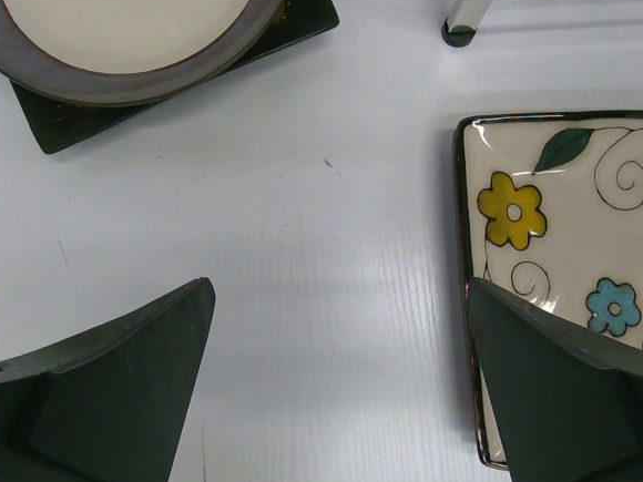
- Which side of the flowered plate at pixel (577, 203) is the round plate at pixel (12, 53) on in the image, left or right?
- Left
- Hey, if I nudge the gripper 2 in forward, are the fingertips going to end up short of the flowered plate at pixel (577, 203)?
- Yes
- In the image, going from the flowered plate at pixel (577, 203) to the round plate at pixel (12, 53), is the direction up or down?
- Up
